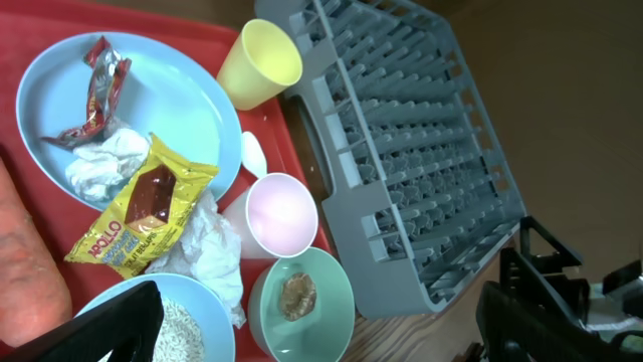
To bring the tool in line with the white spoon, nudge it left.
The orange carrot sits 0.209 m from the gripper's fingertips.
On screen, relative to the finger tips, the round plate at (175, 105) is higher.
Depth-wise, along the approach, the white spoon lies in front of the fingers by 0.278 m.
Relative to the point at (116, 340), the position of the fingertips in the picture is higher.
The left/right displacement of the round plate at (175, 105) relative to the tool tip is 0.152 m left.
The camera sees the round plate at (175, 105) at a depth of 0.338 m.
